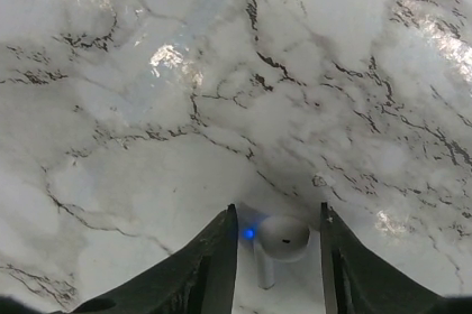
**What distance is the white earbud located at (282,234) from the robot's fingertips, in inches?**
0.3

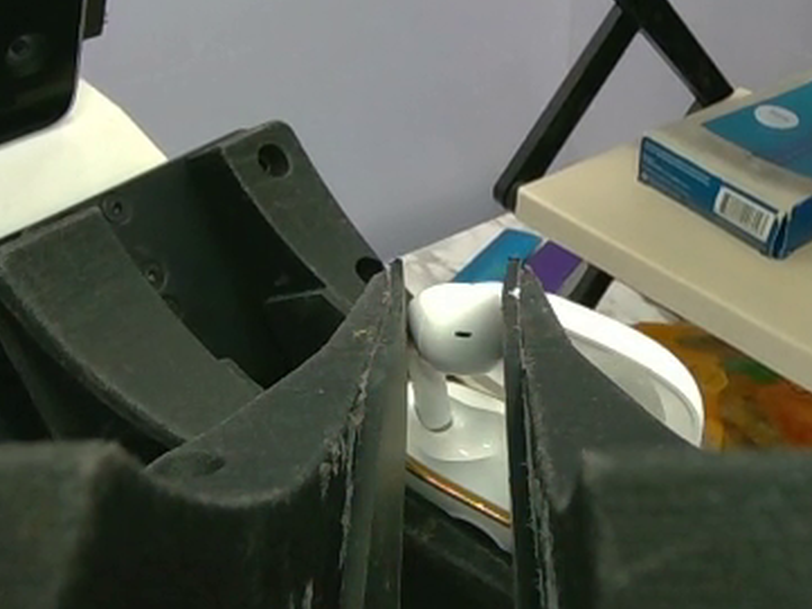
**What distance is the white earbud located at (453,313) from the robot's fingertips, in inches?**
0.4

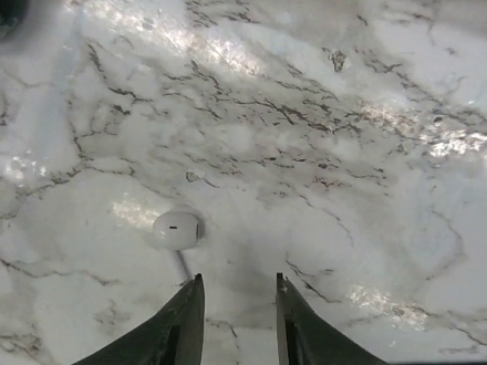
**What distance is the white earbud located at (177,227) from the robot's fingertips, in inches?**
1.8

